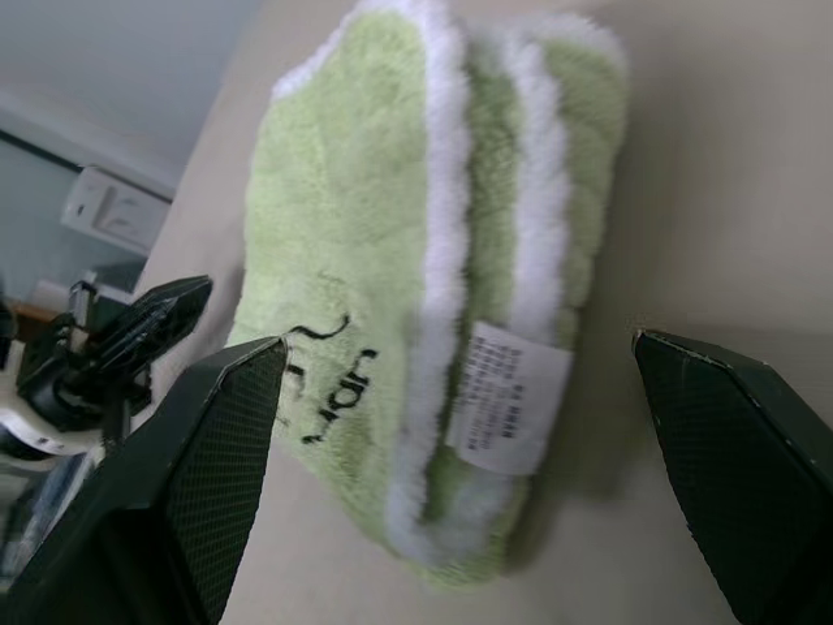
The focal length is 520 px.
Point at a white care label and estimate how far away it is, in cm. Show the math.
Location: (512, 395)
Edges: (485, 467), (524, 340)
Span in pixels = √((524 - 485)² + (467 - 340)²) = 133 px
Physical span ≈ 2.5 cm
Depth = focal length · physical span / span in pixels = 520 · 2.5 / 133 = 9.8 cm
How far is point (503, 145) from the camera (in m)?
0.09
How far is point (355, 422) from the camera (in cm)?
11.8
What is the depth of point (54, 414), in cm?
25.2
